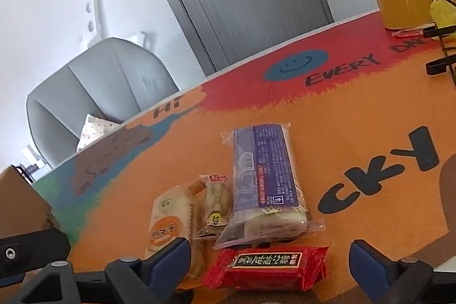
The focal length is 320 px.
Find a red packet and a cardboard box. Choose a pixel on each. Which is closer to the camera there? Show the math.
Red packet: pixel (289, 268), depth: about 16.3 cm
Cardboard box: pixel (7, 207), depth: about 24.9 cm
Depths: 16.3 < 24.9
Closer: red packet
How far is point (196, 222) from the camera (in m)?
0.218
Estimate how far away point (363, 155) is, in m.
0.237
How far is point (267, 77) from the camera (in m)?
0.433
